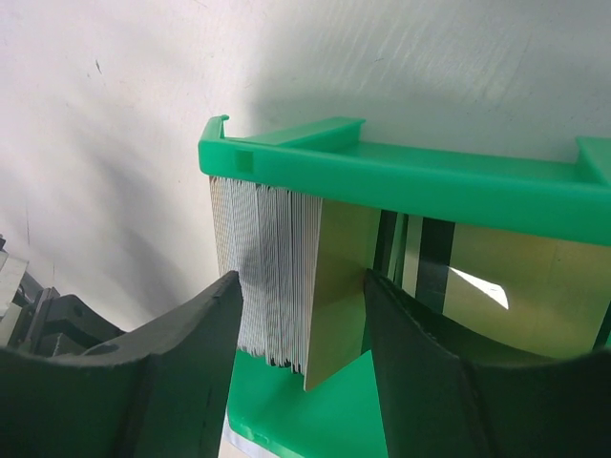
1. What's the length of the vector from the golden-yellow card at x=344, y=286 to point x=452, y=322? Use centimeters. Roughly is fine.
5cm.
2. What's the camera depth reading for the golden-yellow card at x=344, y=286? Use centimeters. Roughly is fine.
14cm.
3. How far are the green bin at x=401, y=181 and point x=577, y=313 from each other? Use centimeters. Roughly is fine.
11cm.
